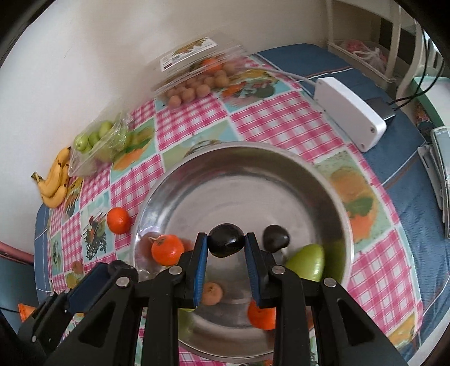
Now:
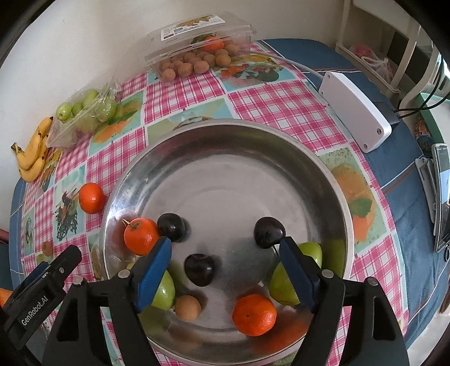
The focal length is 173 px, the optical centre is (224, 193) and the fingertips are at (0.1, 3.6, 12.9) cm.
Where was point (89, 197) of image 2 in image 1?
[117, 220]
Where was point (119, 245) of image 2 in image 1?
[147, 259]
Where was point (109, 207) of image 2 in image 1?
[137, 227]
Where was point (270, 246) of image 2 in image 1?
[276, 250]
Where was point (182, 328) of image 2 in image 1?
[204, 329]
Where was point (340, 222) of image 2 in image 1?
[337, 224]
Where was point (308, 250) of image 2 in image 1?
[310, 252]
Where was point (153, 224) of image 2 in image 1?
[176, 239]
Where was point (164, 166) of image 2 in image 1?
[182, 188]
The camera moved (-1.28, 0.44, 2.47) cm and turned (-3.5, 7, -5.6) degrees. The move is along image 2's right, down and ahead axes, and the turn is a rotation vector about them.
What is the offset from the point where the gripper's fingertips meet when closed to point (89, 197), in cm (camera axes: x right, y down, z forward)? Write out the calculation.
Match in image 1: (117, 220)
Lens distortion: too large to triangulate
Depth ~ 15.9 cm
Right of the camera ~ -16.0 cm
Down from the camera ~ 0.5 cm
Offset = (right, down, depth) - fingertips = (-16.0, 0.5, 15.9) - (0.1, 3.6, 12.9) = (-16.1, -3.1, 3.0) cm
Is that point where the fingertips would close? no
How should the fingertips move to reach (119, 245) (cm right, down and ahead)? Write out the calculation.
Match in image 1: (147, 259)
Lens distortion: too large to triangulate
Depth ~ 15.0 cm
Right of the camera ~ -10.9 cm
Down from the camera ~ 5.4 cm
Offset = (right, down, depth) - fingertips = (-10.9, 5.4, 15.0) - (0.1, 3.6, 12.9) = (-11.0, 1.8, 2.1) cm
Is that point where the fingertips would close? no
